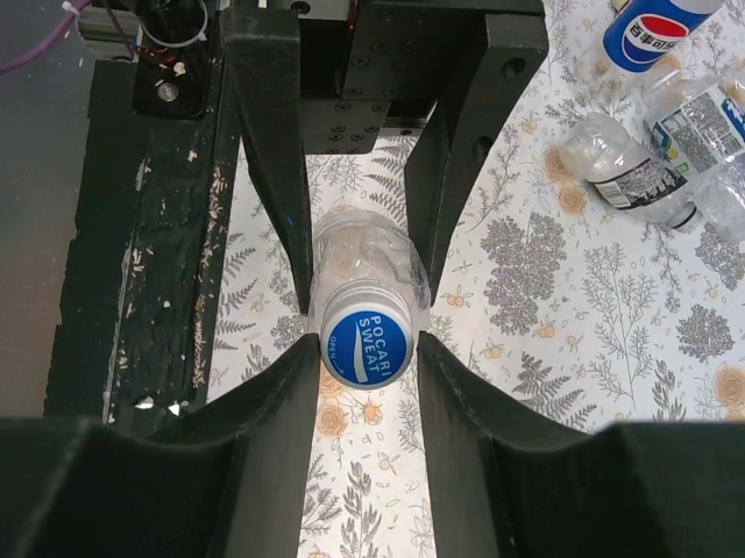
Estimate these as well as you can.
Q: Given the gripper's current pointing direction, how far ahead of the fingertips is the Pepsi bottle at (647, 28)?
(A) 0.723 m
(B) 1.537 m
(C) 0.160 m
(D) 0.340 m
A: (D)
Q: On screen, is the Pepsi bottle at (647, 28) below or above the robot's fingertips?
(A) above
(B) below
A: (A)
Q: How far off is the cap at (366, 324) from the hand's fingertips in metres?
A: 0.012 m.
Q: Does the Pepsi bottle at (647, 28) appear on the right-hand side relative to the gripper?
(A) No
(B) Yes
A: (B)
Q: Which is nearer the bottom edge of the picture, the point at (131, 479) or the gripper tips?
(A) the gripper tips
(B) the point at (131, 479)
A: (B)
